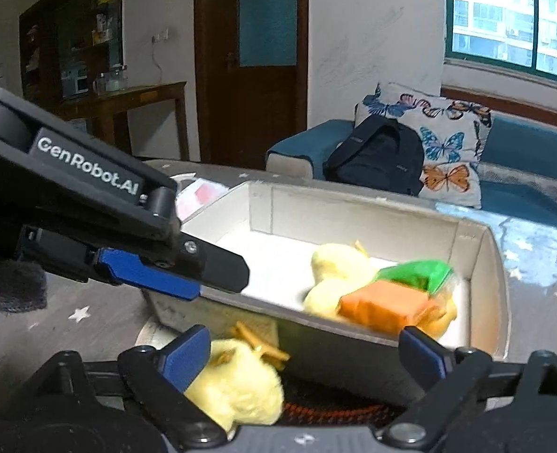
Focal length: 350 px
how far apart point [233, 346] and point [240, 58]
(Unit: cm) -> around 258.0 cm
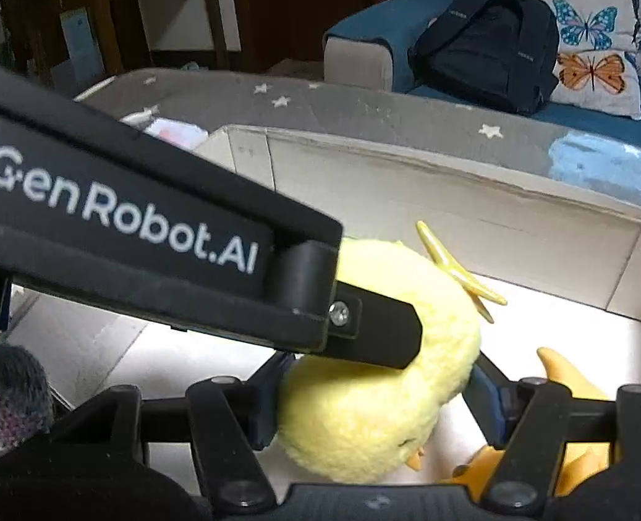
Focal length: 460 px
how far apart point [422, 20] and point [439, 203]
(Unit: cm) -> around 111.7 cm
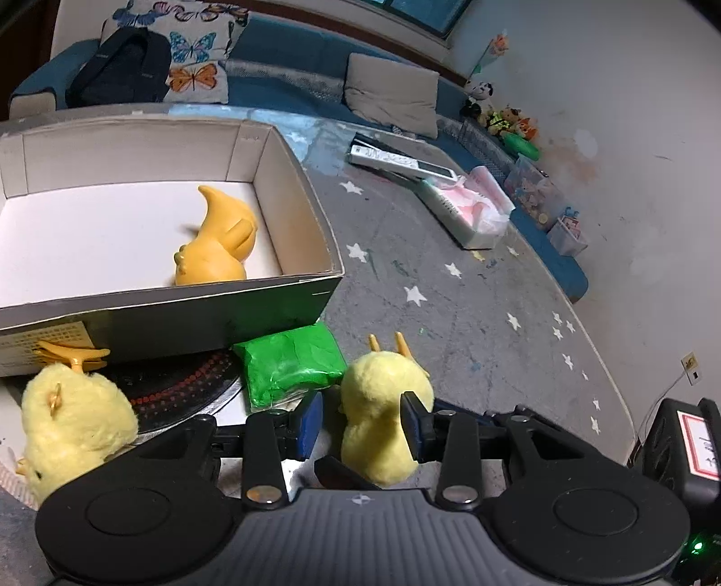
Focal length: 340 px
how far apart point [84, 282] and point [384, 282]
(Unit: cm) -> around 25.3 cm
